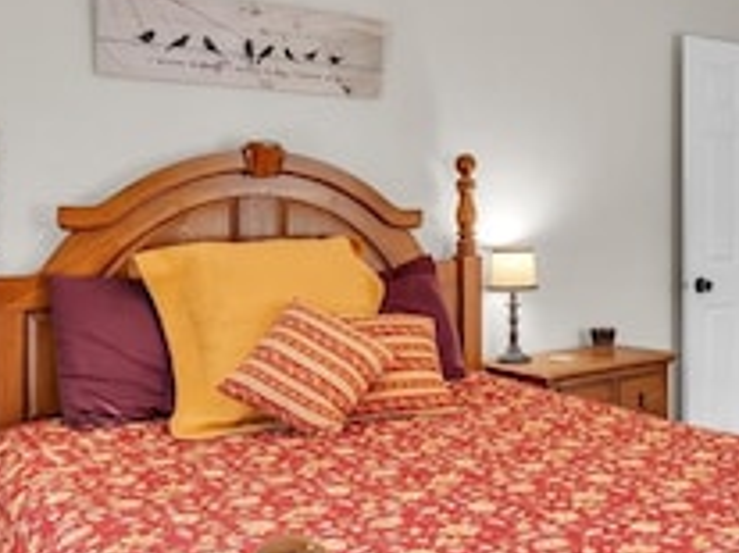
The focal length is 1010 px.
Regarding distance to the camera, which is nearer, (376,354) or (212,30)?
(376,354)

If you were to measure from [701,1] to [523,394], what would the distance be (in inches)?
93.2

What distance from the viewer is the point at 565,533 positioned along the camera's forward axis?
5.59 feet

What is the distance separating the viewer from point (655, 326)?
4277 mm

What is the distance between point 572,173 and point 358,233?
1090 millimetres

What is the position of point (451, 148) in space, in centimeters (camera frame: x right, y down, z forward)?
(33, -48, 377)

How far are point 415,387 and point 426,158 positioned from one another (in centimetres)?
116

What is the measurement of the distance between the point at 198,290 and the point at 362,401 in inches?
21.2

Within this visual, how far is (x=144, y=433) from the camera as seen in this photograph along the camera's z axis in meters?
2.68

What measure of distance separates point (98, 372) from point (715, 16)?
3163 millimetres

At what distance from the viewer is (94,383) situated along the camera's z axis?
282 cm

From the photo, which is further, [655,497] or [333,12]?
[333,12]

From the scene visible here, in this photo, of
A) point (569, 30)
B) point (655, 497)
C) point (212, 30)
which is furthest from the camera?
point (569, 30)

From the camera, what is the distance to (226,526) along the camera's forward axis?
6.14 feet

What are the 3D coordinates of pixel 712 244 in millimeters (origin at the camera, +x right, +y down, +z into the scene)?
(1548, -145, 4307)

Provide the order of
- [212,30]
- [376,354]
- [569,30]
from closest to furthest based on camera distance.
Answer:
[376,354], [212,30], [569,30]

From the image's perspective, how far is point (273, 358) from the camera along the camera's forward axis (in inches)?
105

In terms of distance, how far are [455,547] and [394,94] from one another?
7.39ft

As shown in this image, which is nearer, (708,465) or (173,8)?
(708,465)

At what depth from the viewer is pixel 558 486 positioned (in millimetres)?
2006

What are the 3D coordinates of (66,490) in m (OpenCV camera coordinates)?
(-0.58, 0.43, 2.20)

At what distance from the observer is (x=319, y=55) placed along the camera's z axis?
3.46 meters

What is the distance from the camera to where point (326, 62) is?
11.4 ft
